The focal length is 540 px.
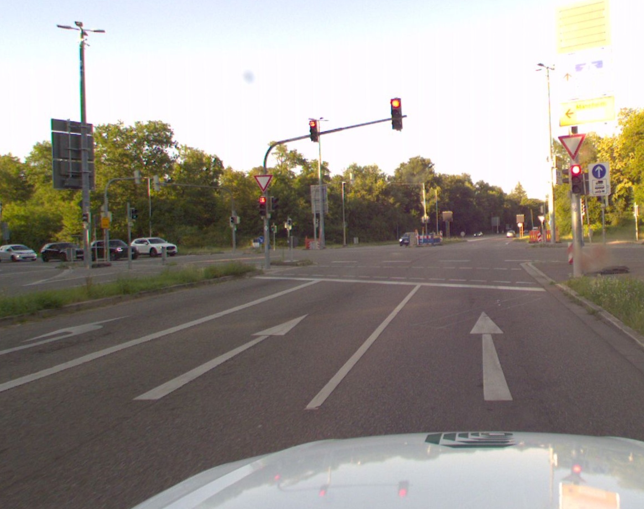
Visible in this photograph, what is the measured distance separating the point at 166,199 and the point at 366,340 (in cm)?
8120

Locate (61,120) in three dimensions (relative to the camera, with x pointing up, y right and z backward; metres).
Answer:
(8.03, -14.84, -37.07)

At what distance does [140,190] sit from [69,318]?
7919 centimetres

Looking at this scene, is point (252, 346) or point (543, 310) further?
point (543, 310)

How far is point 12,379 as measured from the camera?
22.2 ft

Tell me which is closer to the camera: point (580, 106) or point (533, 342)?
point (533, 342)

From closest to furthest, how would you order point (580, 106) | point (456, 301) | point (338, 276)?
point (456, 301) < point (580, 106) < point (338, 276)

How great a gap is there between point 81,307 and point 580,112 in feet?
41.3

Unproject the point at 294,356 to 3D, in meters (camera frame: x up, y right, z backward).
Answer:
(-1.22, -0.26, -6.91)

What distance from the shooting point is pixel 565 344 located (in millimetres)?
6405

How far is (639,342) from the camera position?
6.13m

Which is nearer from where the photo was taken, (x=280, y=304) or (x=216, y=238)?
(x=280, y=304)

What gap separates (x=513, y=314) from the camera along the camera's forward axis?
8795mm

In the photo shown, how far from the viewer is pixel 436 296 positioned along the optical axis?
459 inches

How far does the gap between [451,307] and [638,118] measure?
229 feet

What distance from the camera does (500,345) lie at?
21.6ft

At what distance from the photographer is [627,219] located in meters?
52.0

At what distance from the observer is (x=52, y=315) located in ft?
38.7

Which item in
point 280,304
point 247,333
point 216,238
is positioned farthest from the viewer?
point 216,238

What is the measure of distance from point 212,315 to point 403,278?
720 cm

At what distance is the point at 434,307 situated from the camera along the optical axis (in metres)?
10.2

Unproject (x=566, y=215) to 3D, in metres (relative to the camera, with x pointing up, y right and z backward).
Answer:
(4.83, 31.50, -63.95)

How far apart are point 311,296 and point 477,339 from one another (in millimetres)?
6519
